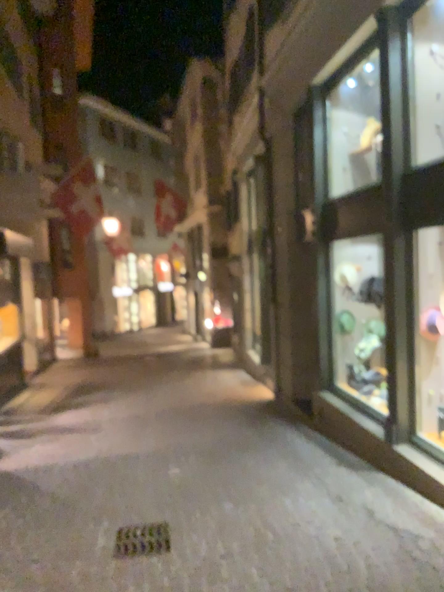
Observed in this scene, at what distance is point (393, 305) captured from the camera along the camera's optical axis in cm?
449

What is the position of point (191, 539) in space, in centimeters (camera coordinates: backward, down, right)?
(-345, 171, -20)

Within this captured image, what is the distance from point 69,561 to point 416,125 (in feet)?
14.2

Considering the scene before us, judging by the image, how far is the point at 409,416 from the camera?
4.51 metres

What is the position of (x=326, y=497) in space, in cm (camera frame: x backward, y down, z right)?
(-401, 166, 84)

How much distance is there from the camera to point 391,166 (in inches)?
173

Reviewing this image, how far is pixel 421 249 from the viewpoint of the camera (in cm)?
433

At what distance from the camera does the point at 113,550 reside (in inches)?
132

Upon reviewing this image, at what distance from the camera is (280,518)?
3678mm

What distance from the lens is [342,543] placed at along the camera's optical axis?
3.24 m

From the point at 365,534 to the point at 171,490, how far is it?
172cm

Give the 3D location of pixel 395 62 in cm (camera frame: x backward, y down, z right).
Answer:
(-439, -198, 152)

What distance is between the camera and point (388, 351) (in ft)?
15.1

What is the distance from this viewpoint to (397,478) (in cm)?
430
